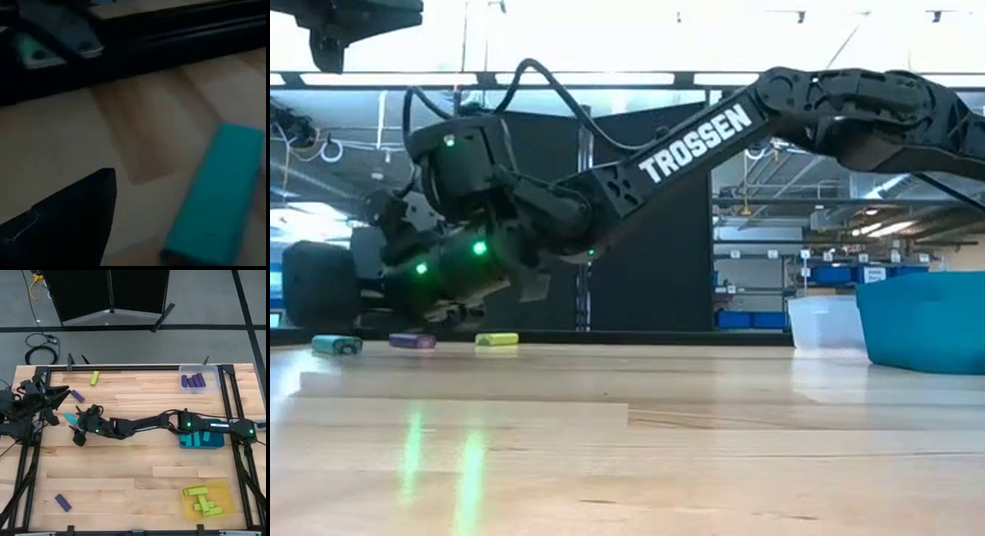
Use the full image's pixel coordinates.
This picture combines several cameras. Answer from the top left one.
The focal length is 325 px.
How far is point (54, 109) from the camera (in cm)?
20.8
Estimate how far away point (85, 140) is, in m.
0.180
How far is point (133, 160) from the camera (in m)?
0.166
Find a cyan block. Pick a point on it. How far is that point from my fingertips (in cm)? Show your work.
Where the fingertips would meet: pixel (210, 182), depth ≈ 10.9 cm
Cyan block: pixel (215, 200), depth ≈ 12.5 cm
Forward = object depth − fingertip depth = 12.5 − 10.9 = 1.6 cm
Right of the fingertips ≈ 0.4 cm
Down from the fingertips ≈ 1.0 cm
Total distance = √(forward² + right² + down²) = √(1.6² + 0.4² + 1.0²) = 1.9 cm
